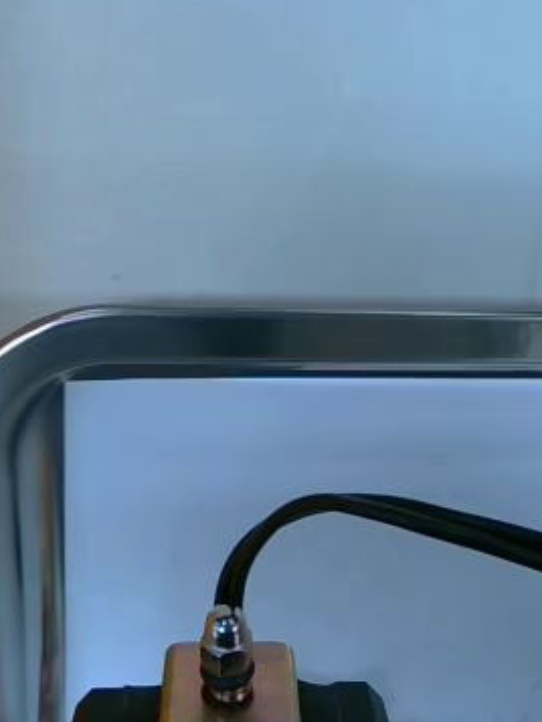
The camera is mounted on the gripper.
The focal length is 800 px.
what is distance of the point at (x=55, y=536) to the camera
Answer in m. 0.201 m
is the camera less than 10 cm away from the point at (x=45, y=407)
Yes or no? no
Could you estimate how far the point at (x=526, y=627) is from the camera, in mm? 240 mm
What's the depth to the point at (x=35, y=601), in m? 0.197 m
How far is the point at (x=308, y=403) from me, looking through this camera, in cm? 20.6 cm
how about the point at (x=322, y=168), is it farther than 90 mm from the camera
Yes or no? yes
